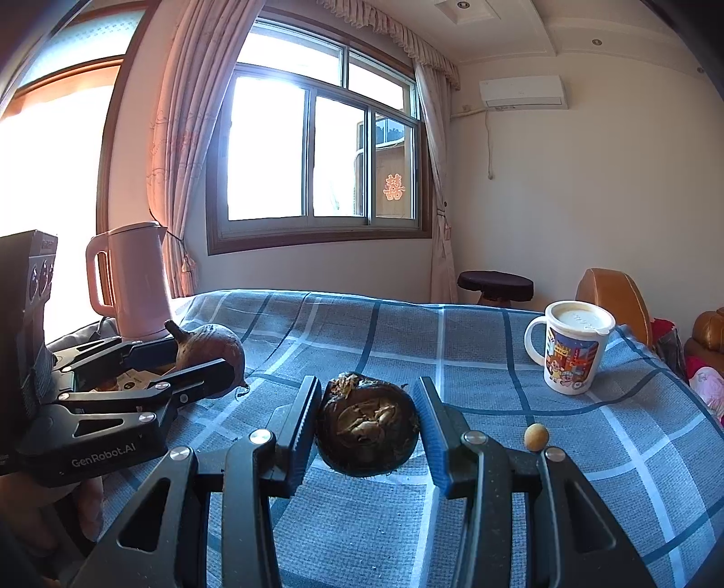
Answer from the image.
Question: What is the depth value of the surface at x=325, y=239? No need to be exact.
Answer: 159cm.

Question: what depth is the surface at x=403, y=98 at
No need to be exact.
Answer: 200cm.

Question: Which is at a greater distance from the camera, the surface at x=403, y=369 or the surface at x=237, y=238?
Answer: The surface at x=237, y=238.

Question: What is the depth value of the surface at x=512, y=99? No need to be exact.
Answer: 162cm.

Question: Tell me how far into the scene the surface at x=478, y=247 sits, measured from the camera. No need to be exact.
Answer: 235cm.

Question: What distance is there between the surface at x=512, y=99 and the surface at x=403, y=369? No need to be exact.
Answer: 260cm.

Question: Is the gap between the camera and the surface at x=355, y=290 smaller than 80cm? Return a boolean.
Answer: False

